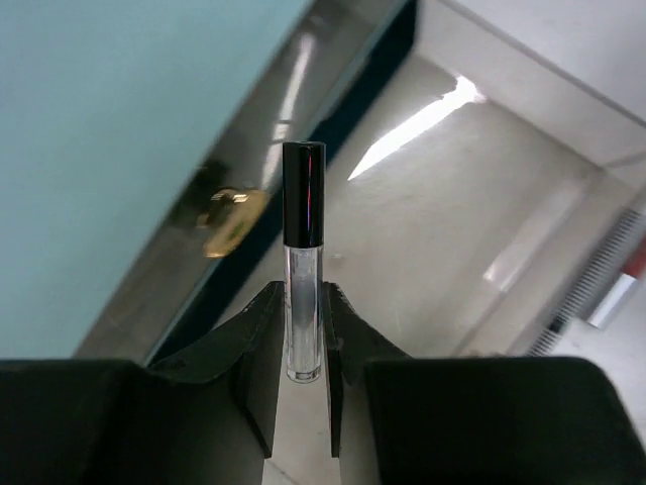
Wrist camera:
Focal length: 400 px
width of the black cap? (in mm) Number only.
13
Next: overall length of the black cap. (in mm) Number only.
35
Work out how far the black cap is from the camera's viewpoint. (in mm) Number only.
126
